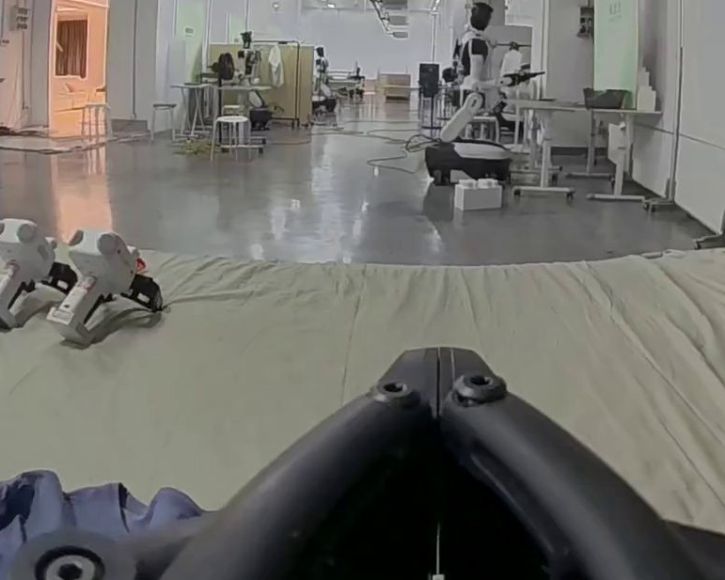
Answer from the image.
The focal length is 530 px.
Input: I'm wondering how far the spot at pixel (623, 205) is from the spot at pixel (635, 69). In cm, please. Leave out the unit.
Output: 105
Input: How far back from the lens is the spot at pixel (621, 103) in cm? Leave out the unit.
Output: 349
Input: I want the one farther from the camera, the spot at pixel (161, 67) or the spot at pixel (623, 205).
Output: spot at pixel (161, 67)
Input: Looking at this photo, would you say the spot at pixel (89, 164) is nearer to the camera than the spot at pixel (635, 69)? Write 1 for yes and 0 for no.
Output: 0
